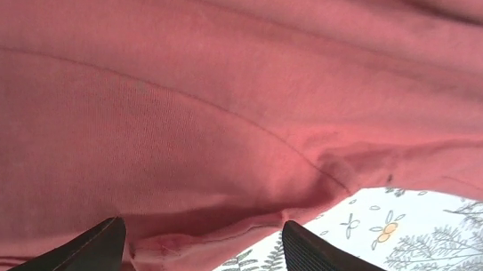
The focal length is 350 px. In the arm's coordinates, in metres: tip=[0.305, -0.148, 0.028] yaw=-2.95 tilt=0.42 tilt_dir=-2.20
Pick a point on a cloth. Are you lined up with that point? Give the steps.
Cloth: at (138, 94)
Spot straight below the gripper: (192, 210)
Error right in the picture ≈ -0.018 m
Error up in the picture ≈ 0.054 m
Picture right, in the arm's axes = (cos(yaw), sin(yaw)) = (cos(-2.95), sin(-2.95)) = (-0.982, -0.190)
Picture up, in the arm's axes = (-sin(yaw), cos(yaw)) = (0.190, -0.982)
Move = error right · picture right + error up · picture up = -0.018 · (-0.982, -0.190) + 0.054 · (0.190, -0.982) = (0.028, -0.050) m
Target = tip + move = (0.305, -0.148) + (0.028, -0.050) = (0.333, -0.198) m
Length of the move = √(0.028² + (-0.050)²) = 0.057 m
Lined up (within 0.02 m)? 0.057 ≥ 0.02, so no
